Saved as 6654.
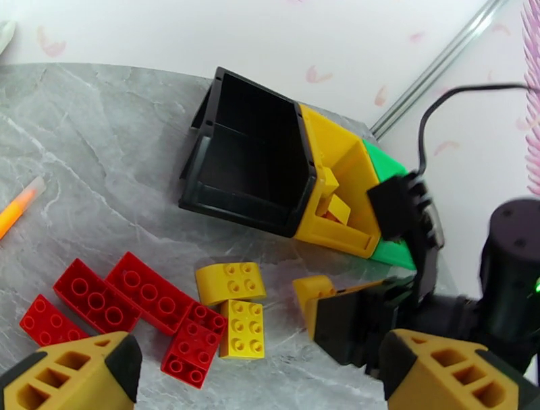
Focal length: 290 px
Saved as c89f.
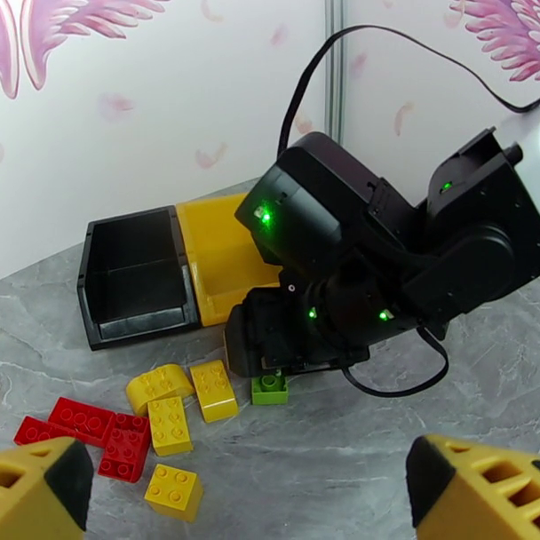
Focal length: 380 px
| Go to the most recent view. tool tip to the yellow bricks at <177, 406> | 9.4 in |
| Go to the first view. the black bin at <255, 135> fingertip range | 13.2 in |
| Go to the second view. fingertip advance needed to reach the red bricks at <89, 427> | 5.4 in |
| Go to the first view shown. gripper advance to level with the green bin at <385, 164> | 14.5 in |
